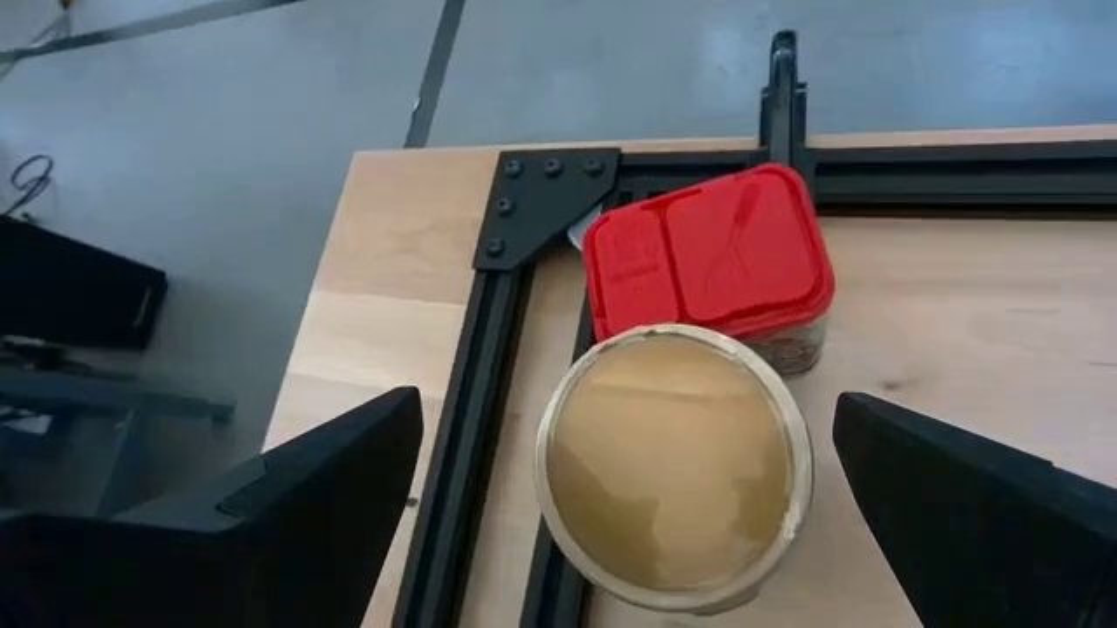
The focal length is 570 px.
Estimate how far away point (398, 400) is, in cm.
9.8
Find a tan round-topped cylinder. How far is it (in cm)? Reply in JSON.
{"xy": [671, 463], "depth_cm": 12.0}
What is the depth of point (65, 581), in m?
0.041
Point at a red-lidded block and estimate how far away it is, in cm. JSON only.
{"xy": [707, 253], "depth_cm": 15.8}
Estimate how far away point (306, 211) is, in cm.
150.1
